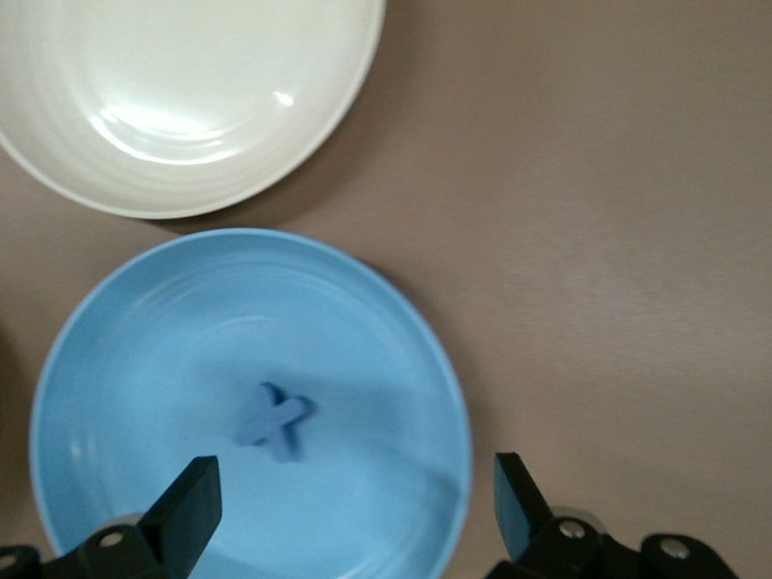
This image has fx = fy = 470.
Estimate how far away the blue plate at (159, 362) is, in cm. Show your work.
Real size ≈ 18.7 cm
Edge pixels: (35, 404), (463, 404)
Size in pixels = 463 − 35 = 428 px
Depth = focal length × real size ÷ size in pixels = 470 × 18.7 ÷ 428 = 20.5 cm
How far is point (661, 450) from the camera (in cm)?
20.9
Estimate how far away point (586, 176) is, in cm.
21.0
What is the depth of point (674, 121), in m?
0.21
